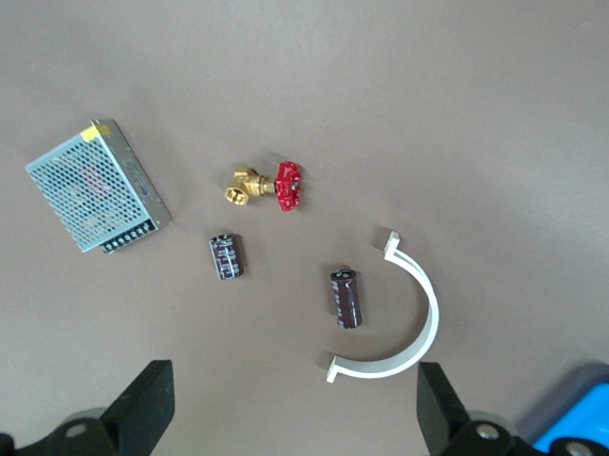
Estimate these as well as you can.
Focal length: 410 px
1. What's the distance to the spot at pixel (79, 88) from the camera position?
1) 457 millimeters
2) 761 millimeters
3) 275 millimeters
1
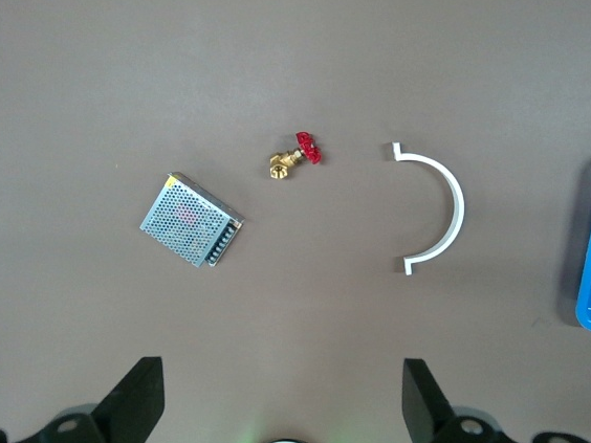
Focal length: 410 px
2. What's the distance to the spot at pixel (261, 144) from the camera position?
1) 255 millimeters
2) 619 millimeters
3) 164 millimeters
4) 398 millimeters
2
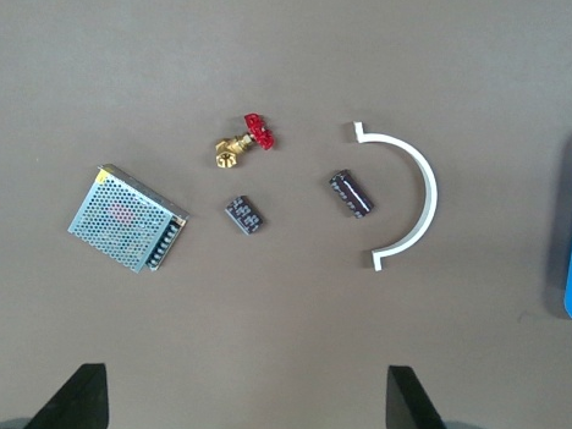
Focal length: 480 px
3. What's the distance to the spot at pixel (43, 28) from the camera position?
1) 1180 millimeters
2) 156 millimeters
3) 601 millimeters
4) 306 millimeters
3
